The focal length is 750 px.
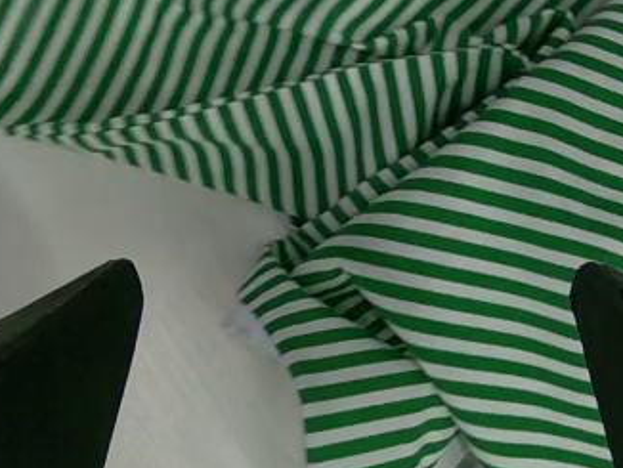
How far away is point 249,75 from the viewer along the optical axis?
0.305 meters

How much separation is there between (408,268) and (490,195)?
3.9 centimetres

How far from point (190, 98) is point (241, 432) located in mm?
143

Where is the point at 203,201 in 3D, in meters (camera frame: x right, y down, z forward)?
(-0.045, -0.014, 0.321)

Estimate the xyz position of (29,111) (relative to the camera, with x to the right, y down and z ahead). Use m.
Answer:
(-0.113, -0.050, 0.308)

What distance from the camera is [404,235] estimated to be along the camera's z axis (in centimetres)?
26.2

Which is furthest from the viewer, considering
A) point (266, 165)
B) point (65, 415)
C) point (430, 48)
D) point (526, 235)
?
point (266, 165)

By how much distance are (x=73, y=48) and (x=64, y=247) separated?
0.083 metres

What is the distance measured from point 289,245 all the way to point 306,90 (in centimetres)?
6.7

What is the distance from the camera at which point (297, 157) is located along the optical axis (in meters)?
0.305

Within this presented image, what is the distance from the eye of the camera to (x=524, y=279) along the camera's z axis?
264mm

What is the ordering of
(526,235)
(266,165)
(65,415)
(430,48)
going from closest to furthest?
(65,415), (526,235), (430,48), (266,165)

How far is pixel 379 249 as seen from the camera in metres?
0.264

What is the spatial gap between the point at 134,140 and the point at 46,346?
19.4 cm

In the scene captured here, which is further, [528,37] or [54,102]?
[54,102]

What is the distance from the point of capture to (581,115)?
262mm

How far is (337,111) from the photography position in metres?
0.295

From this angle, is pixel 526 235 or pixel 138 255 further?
pixel 138 255

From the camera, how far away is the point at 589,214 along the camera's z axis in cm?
26.3

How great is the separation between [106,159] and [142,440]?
0.119m

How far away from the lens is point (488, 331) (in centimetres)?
26.6

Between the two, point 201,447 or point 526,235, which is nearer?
point 526,235

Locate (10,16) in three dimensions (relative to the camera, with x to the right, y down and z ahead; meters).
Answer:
(-0.123, -0.089, 0.309)
